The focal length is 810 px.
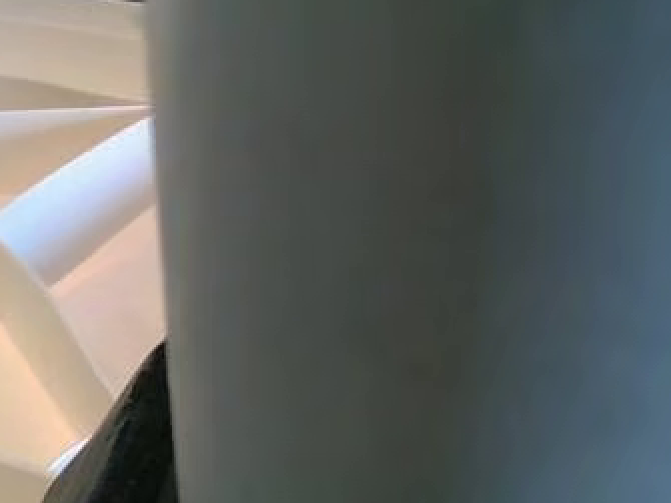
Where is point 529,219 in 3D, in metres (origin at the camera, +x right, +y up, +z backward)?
(0.011, 0.002, -0.047)

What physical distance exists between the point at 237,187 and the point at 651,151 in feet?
0.09

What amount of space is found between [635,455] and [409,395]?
0.60 inches

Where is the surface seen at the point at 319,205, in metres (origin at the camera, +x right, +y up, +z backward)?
(-0.001, 0.003, -0.050)

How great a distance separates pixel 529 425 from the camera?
5.2 cm

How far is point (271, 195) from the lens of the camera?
0.171 ft

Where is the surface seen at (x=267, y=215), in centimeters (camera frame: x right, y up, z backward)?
(-0.4, 0.2, -5.3)

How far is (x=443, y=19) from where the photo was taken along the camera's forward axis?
0.145 ft

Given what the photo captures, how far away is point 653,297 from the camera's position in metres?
0.05

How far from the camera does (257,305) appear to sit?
0.06 metres

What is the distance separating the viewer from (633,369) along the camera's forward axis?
0.05 m

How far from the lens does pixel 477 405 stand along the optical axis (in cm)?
5.3

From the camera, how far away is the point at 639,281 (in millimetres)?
48

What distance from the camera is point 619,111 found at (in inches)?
1.75

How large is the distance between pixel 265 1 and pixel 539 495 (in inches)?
1.44
